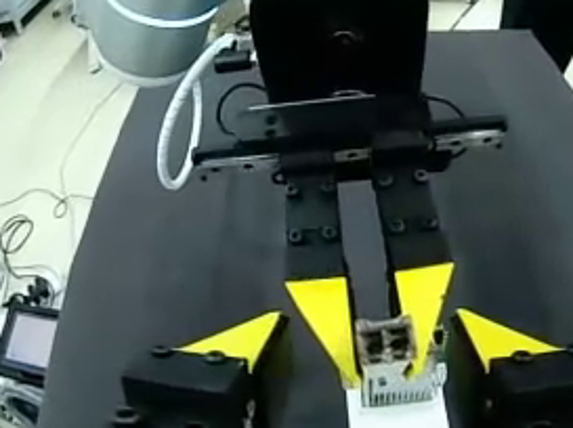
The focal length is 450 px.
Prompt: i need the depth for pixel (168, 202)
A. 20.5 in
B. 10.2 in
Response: A. 20.5 in

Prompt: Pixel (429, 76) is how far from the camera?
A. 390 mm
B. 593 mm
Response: B. 593 mm

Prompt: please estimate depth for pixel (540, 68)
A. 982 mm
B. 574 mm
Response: B. 574 mm

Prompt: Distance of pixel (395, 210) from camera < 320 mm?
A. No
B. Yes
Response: B. Yes

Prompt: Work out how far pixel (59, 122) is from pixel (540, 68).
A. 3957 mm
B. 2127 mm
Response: B. 2127 mm

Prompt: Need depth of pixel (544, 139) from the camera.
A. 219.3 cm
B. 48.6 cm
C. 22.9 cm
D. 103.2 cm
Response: B. 48.6 cm

